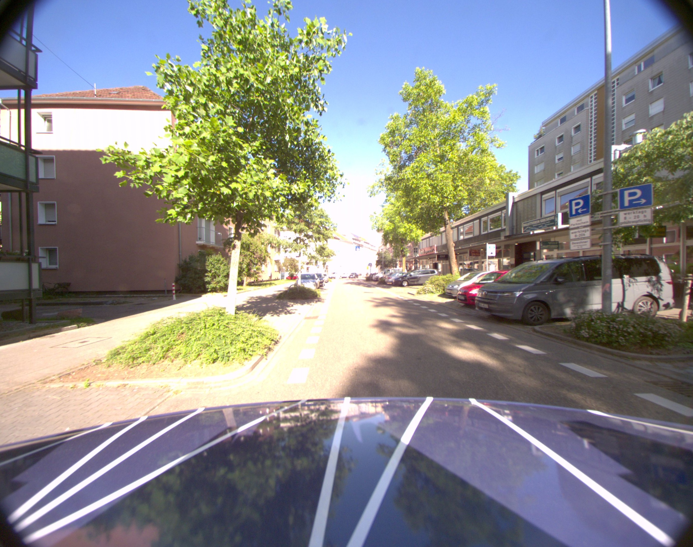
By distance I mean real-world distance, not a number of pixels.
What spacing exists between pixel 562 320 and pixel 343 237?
74702 millimetres

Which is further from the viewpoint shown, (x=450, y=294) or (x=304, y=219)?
(x=304, y=219)

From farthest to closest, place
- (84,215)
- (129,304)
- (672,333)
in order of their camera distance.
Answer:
1. (84,215)
2. (129,304)
3. (672,333)

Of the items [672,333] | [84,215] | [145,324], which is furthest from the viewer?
[84,215]

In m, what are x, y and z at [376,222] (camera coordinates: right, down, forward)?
(3.76, -7.15, 32.19)

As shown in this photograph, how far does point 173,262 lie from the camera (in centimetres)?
1539

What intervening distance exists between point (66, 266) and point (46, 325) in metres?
11.7

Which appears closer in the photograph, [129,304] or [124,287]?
[129,304]

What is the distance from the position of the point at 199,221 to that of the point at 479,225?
26002 millimetres

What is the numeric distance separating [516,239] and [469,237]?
34.4 feet

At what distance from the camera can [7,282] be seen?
19.4ft

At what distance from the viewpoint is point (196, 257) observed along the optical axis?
15648 mm

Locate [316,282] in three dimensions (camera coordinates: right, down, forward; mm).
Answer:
(-2522, 471, 19507)

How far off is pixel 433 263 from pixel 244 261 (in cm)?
2671

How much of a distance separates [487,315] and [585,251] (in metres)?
3.12

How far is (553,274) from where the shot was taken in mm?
6807

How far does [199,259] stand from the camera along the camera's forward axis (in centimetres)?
1581

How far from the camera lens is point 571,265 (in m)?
6.89

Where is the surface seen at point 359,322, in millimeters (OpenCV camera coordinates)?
(398, 1547, 8145)

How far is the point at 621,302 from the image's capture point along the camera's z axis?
22.1 ft

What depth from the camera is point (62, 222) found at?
593 inches

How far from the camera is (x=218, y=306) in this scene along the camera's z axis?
1190 centimetres

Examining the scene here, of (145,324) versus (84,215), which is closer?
(145,324)
